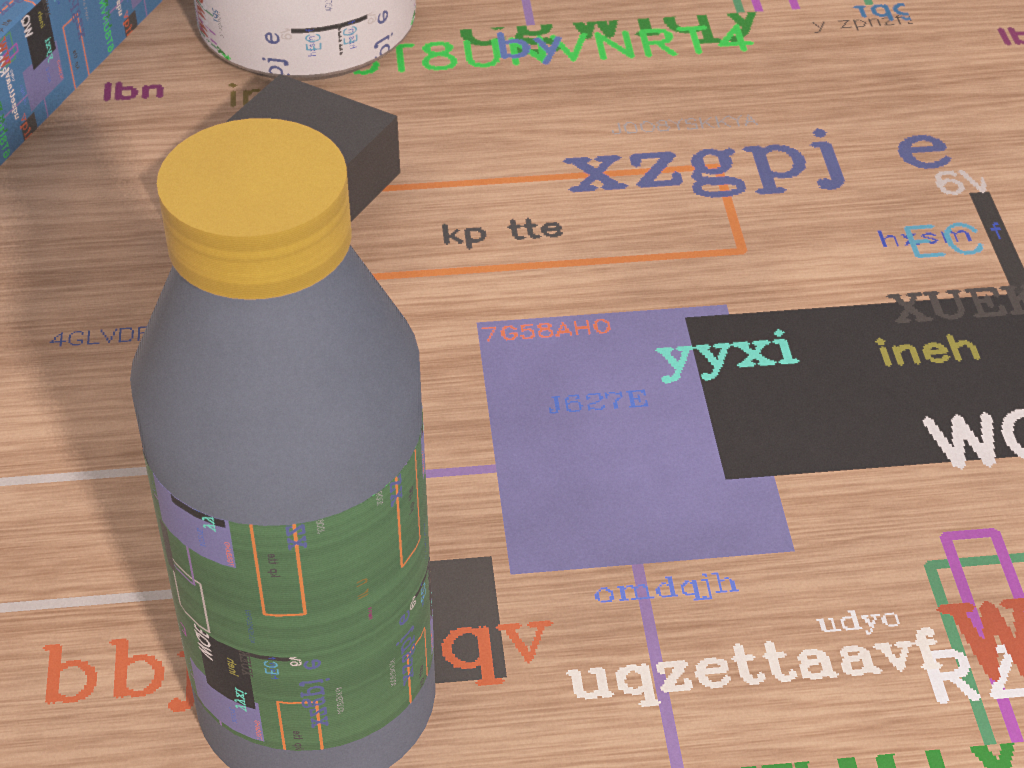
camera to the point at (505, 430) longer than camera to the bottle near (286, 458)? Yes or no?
yes
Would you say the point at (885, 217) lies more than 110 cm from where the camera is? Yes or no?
no
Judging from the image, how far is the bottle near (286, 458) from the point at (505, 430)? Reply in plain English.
Straight-line distance, the bottle near (286, 458) to the point at (505, 430): 14.4 cm.
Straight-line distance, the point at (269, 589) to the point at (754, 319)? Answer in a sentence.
distance from the point at (269, 589) to the point at (754, 319) is roughly 18.7 cm
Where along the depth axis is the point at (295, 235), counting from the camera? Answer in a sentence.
Seen from the camera, the point at (295, 235) lies at a depth of 28.8 cm.
